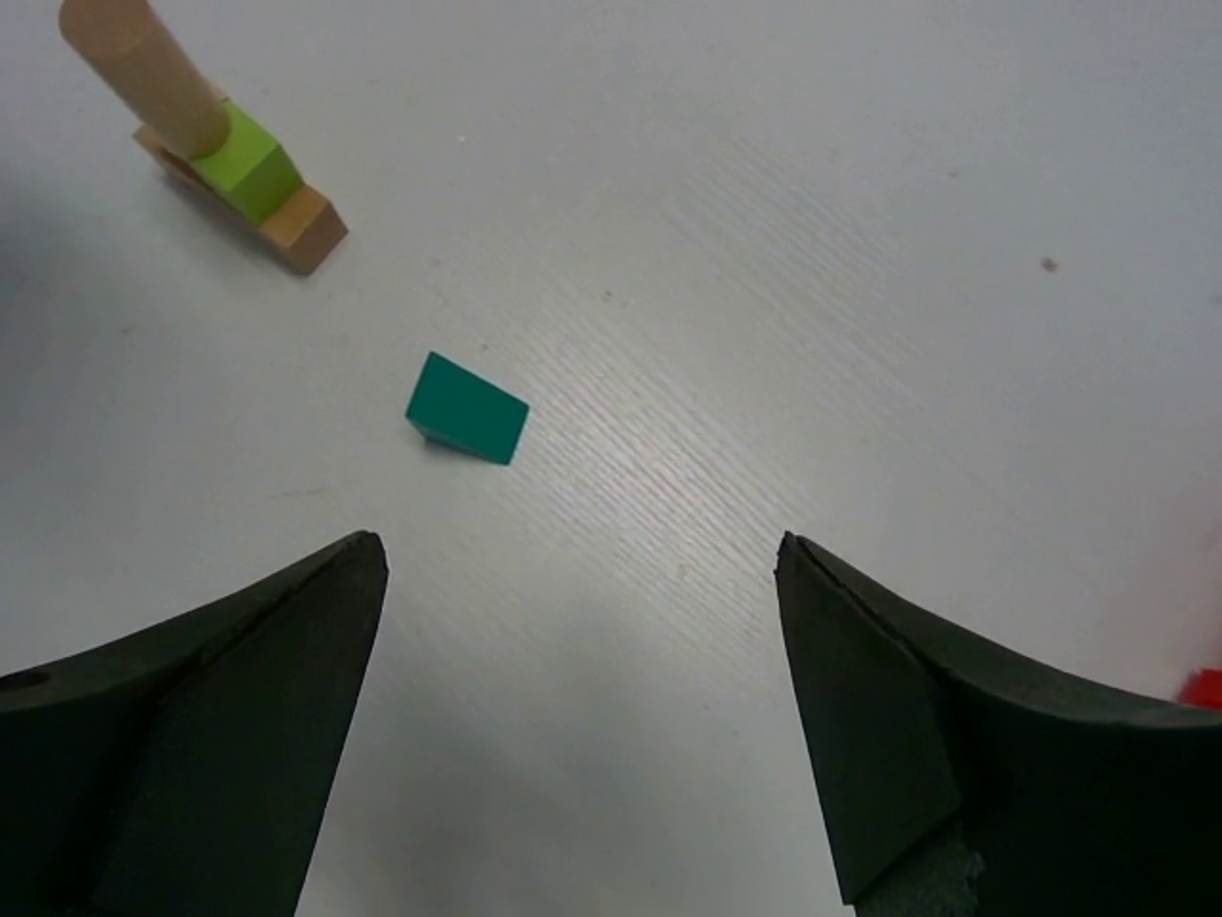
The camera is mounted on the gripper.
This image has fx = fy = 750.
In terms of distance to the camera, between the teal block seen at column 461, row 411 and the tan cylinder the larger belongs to the teal block.
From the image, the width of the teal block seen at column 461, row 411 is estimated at 2.7 centimetres.
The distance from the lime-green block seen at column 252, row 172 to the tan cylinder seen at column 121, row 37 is 5.4 centimetres.
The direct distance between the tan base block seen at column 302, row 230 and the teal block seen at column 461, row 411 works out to 9.0 centimetres.
